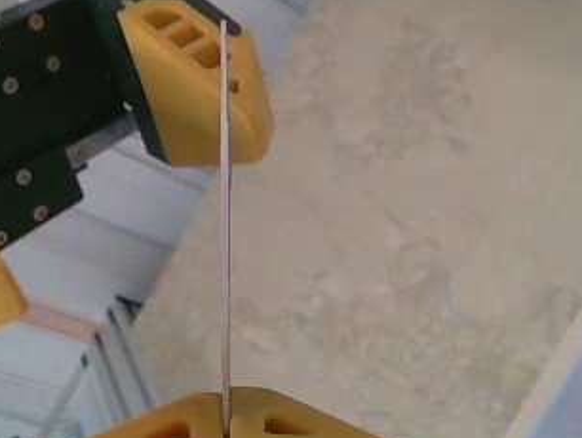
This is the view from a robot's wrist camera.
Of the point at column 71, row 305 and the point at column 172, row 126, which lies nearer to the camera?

point at column 172, row 126

